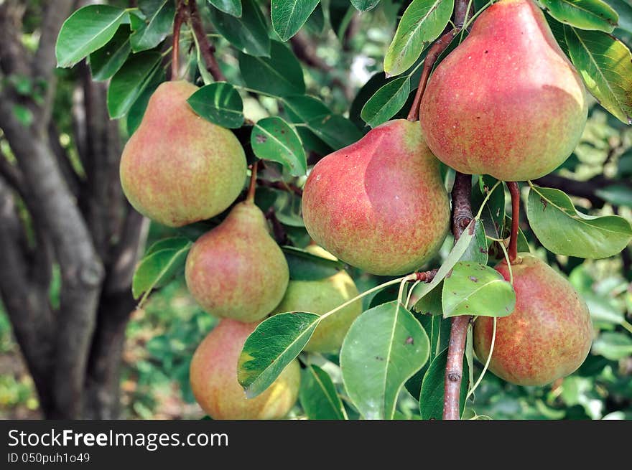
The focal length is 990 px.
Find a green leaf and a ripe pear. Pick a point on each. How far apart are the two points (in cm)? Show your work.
Green leaf: at (382, 358), depth ≈ 50.2 cm
Ripe pear: at (378, 201), depth ≈ 52.7 cm
Difference in the image plane ≈ 8.1 cm
Depth difference = 52.7 − 50.2 = 2.5 cm
Distance = √(difference in the image plane² + depth difference²) = √(8.1² + 2.5²) = 8.5 cm
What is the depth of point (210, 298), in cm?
64.7
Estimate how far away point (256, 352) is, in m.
0.53
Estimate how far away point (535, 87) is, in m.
0.49
